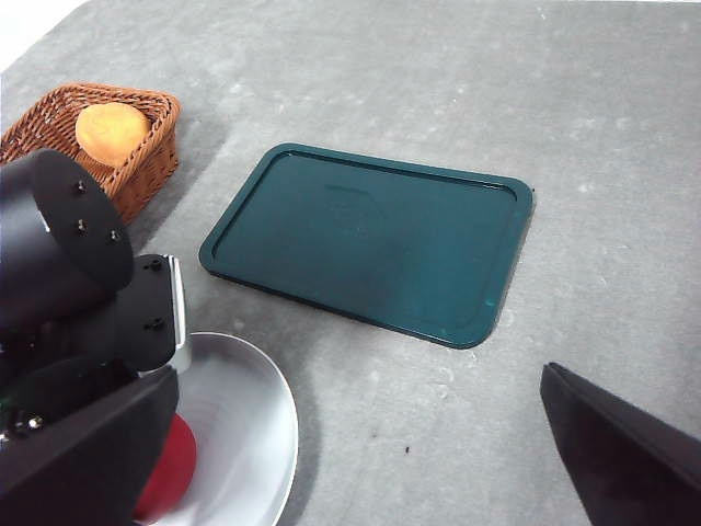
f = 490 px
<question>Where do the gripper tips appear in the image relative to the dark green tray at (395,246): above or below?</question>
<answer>The gripper tips appear below the dark green tray at (395,246) in the image.</answer>
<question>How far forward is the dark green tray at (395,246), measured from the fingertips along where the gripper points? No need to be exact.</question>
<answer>That'd be 11 in.</answer>
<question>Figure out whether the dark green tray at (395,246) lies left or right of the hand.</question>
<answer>For the dark green tray at (395,246), it's right.</answer>
